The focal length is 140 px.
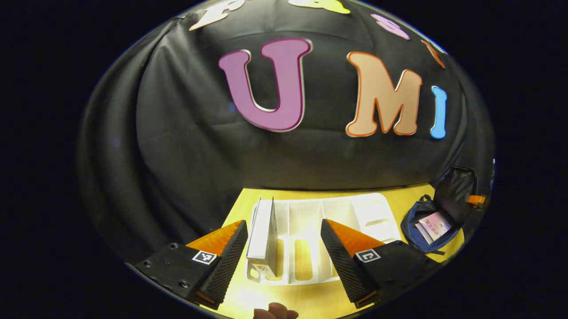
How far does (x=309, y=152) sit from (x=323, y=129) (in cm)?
9.6

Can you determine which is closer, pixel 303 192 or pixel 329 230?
pixel 329 230

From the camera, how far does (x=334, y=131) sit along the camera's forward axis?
0.403 metres

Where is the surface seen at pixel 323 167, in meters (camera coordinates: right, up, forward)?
(0.140, -0.020, 0.472)

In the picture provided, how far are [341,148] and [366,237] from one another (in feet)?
1.230

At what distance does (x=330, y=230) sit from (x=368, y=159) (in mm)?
407

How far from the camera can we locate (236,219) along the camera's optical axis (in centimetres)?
43.1

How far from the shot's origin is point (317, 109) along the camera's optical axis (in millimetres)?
376

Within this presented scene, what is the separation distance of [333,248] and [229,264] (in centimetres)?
8.5

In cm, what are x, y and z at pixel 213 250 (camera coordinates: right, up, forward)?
(-5.0, -7.3, 7.5)

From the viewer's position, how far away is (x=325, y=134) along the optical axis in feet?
1.356

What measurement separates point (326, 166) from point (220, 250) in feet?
1.440

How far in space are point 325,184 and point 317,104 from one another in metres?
0.317

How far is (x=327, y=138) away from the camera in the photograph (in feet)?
1.376

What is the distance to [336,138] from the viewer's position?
414 millimetres

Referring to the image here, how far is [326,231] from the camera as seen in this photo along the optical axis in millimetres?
123

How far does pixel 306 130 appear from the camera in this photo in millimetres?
414

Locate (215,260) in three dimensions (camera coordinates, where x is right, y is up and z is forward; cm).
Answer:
(-4.2, -6.9, 6.1)

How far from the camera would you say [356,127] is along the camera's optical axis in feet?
1.230

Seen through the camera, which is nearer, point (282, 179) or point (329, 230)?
point (329, 230)
